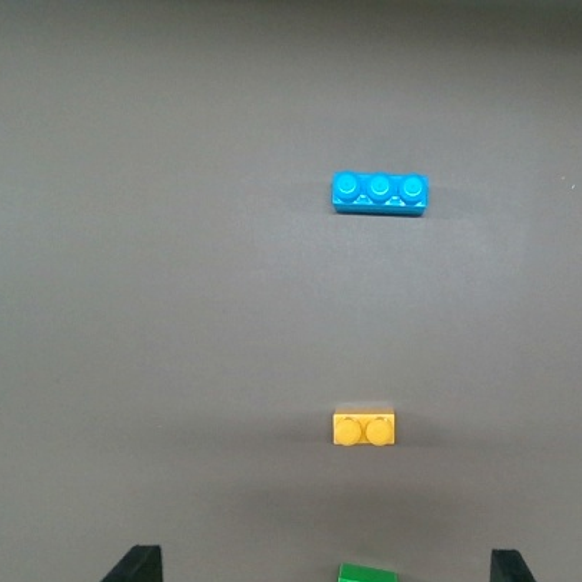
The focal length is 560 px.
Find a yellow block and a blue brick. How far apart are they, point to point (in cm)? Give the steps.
Yellow block: at (354, 426), depth ~ 55.5 cm
Blue brick: at (357, 192), depth ~ 54.2 cm
Difference across the image ~ 23.0 cm
Depth difference = 55.5 - 54.2 = 1.3 cm
Distance = sqrt(difference across the image**2 + depth difference**2) = sqrt(23.0**2 + 1.3**2) = 23.0 cm
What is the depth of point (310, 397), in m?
0.60
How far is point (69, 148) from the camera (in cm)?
58.4
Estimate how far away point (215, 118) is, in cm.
58.2
